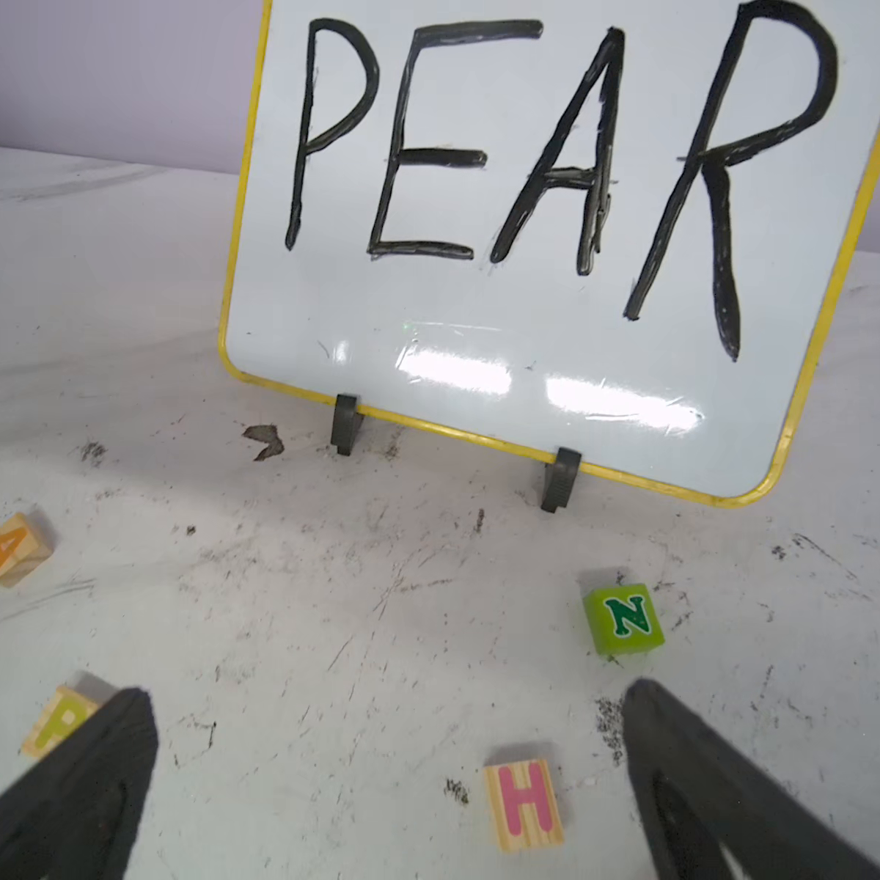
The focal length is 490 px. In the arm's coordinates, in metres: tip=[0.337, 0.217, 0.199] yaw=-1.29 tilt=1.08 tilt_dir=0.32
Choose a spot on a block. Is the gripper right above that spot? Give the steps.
Block: at (13, 548)
Going straight down, the gripper lands at: (410, 767)
Offset right in the picture ≈ -0.237 m
Offset up in the picture ≈ 0.102 m
Picture right, in the arm's axes = (cos(yaw), sin(yaw)) = (cos(-1.29), sin(-1.29)) = (0.277, -0.961)
Picture up, in the arm's axes = (-sin(yaw), cos(yaw)) = (0.961, 0.277)
Move = offset right · picture right + offset up · picture up = -0.237 · (0.277, -0.961) + 0.102 · (0.961, 0.277) = (0.032, 0.256) m
Target = tip + move = (0.337, 0.217) + (0.032, 0.256) = (0.369, 0.473) m
Distance to move = √(0.032² + 0.256²) = 0.258 m
Lined up (within 0.02 m)? 0.258 ≥ 0.02, so no
